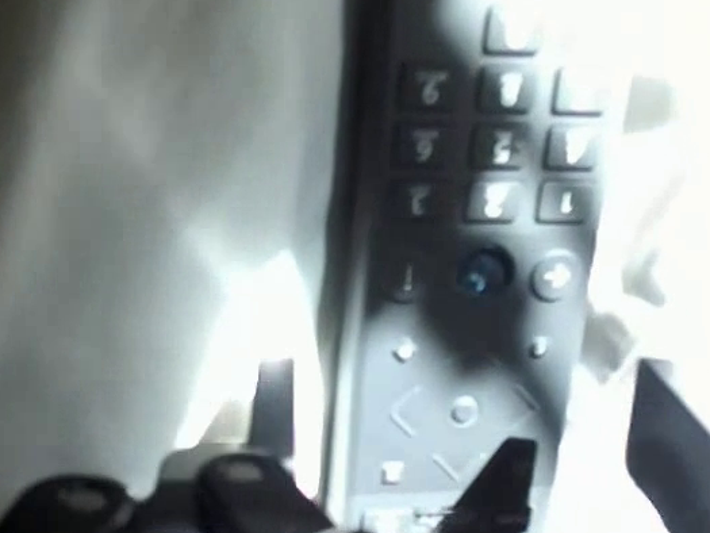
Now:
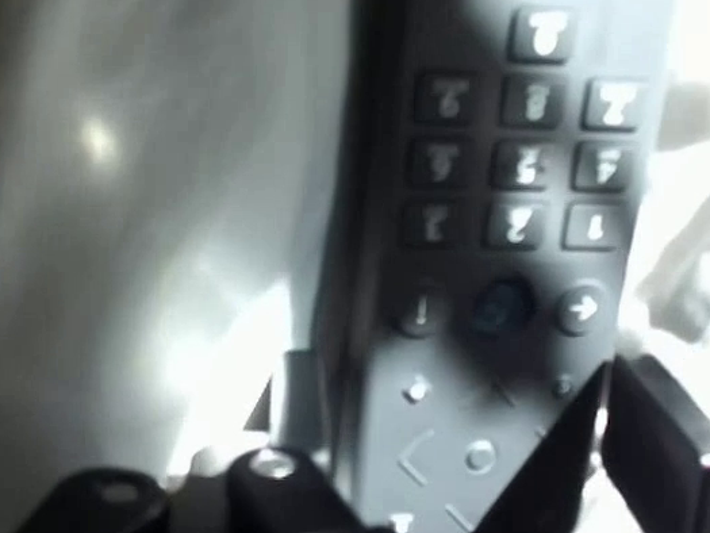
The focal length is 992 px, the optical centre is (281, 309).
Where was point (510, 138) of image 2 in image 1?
[487, 123]
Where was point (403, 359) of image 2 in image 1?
[392, 323]
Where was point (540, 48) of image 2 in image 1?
[511, 41]
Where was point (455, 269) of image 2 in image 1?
[438, 241]
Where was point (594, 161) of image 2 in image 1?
[564, 142]
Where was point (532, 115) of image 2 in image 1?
[506, 102]
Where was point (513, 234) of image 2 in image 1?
[491, 209]
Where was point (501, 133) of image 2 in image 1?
[478, 118]
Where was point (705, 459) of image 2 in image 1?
moved
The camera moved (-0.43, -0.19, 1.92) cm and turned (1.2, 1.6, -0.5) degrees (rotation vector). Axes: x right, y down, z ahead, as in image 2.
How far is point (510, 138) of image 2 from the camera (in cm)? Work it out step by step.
Match in image 1: (487, 123)
Lens distortion: small
With the camera's turn undone = (487, 123) rotated by (-1.2, -1.6, 0.5) degrees = (459, 147)
Disparity in x = 459 − 510 = -51 px
Pixels from centre = 459 − 281 = 178 px
Depth = (focal length × move right − pixels from centre × move ahead) / disparity = (992 × (-0.43) − 178 × 1.92) / (-51) = (-426.56 − 341.76) / (-51) = -768.32 / (-51) = 15.1 cm
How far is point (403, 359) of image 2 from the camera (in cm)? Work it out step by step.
Match in image 1: (392, 323)
Lens distortion: small
With the camera's turn undone = (392, 323) rotated by (-1.2, -1.6, 0.5) degrees = (364, 345)
Disparity in x = 364 − 403 = -39 px
Pixels from centre = 364 − 281 = 83 px
Depth = (focal length × move right − pixels from centre × move ahead) / disparity = (992 × (-0.43) − 83 × 1.92) / (-39) = (-426.56 − 159.36) / (-39) = -585.92 / (-39) = 15.0 cm
